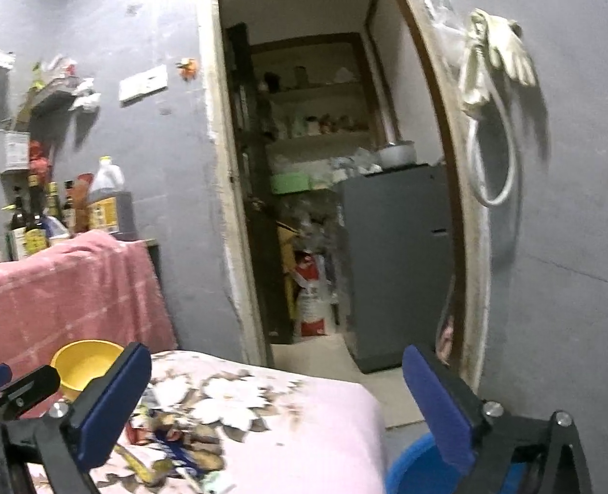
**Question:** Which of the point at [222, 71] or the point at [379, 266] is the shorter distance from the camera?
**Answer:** point at [222, 71]

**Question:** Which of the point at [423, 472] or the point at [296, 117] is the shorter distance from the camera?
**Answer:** point at [423, 472]

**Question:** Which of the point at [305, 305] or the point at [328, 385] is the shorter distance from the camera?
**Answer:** point at [328, 385]

